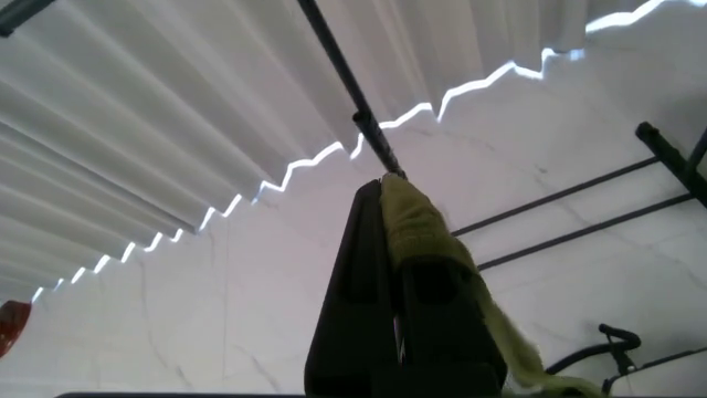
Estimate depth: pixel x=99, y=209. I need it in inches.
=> That's 63.1 inches.
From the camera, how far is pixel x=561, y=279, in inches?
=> Maybe 41.4 inches.
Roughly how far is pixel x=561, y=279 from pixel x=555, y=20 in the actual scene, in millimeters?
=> It comes to 949 millimeters.
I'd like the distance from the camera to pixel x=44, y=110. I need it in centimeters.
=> About 117.3 centimeters.
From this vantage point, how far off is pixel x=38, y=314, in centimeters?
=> Pixel x=38, y=314 sits about 207.1 centimeters away.
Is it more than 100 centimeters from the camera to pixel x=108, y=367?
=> yes
